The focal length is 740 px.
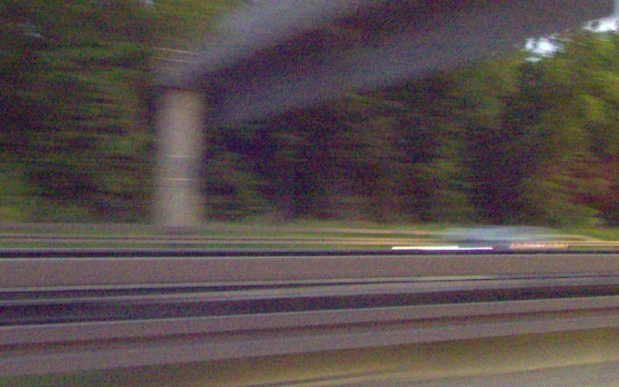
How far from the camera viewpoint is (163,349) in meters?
5.06

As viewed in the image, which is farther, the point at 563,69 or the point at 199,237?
the point at 563,69

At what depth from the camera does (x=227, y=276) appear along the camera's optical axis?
5.62 metres

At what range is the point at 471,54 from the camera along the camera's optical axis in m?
19.2

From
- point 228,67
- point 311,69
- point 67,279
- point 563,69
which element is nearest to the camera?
point 67,279

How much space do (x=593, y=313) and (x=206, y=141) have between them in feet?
139

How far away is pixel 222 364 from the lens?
5917 mm

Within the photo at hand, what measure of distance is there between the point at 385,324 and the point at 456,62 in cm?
1429

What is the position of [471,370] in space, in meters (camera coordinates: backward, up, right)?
(-7.29, -1.64, 1.55)

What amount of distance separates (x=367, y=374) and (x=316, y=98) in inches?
731

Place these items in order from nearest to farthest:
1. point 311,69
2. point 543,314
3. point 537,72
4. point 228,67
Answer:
point 543,314
point 311,69
point 228,67
point 537,72

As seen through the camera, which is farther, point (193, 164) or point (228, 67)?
point (193, 164)

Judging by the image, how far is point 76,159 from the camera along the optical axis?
38.9 m

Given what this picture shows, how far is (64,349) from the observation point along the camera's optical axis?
15.5 feet

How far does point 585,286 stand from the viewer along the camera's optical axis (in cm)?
866

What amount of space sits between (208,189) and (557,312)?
130 ft

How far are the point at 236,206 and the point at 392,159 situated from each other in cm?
1254

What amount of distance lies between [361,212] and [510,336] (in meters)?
44.7

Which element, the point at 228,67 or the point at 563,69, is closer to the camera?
the point at 228,67

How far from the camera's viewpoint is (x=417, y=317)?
6.44 m

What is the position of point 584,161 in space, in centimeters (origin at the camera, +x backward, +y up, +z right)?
(-6300, 243, 2198)

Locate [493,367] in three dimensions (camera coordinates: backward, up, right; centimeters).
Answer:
(-737, -162, 176)

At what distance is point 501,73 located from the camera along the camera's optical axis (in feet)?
175
